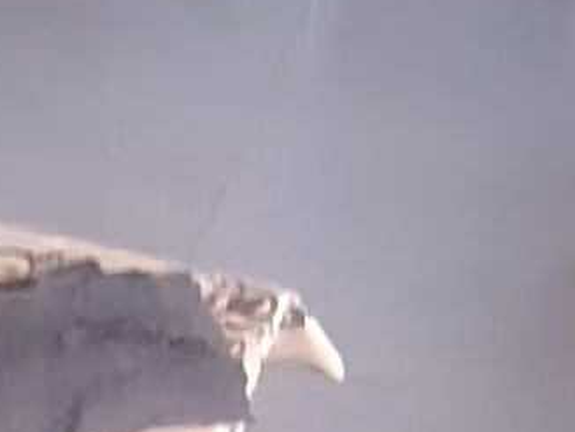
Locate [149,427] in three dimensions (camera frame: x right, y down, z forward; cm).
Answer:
(-8.2, 12.8, 70.4)

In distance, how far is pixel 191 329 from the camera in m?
0.76

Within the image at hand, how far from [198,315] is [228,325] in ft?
0.07

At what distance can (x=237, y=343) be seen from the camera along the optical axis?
77.6 centimetres

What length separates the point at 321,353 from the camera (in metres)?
0.87

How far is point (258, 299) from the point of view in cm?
81.8

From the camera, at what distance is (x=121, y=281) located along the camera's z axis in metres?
0.78

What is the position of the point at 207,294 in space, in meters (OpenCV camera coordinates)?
(-0.056, 0.056, 0.828)

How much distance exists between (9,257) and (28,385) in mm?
158

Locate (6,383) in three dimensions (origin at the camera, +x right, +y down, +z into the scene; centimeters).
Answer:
(-16.7, 10.0, 70.3)

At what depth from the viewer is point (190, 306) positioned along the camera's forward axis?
31.22 inches

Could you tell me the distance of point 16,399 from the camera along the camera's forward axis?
69.8cm

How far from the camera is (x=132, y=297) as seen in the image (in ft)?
2.53

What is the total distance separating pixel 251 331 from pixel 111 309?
3.98 inches

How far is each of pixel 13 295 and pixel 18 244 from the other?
13.0 centimetres

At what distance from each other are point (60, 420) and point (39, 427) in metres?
0.01

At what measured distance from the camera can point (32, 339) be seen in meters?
0.72
